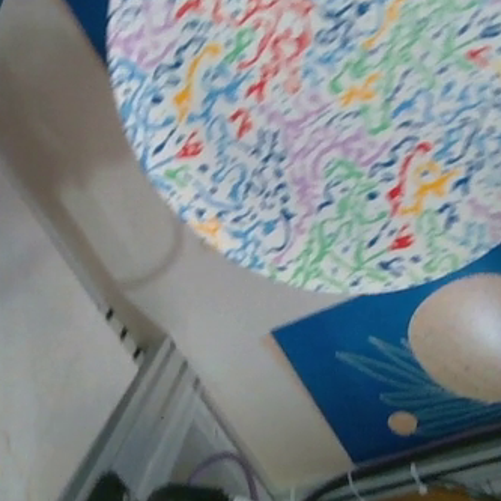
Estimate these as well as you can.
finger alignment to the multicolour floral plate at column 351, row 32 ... right: 0.051 meters and up: 0.024 meters
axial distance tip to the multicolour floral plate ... 0.238 meters
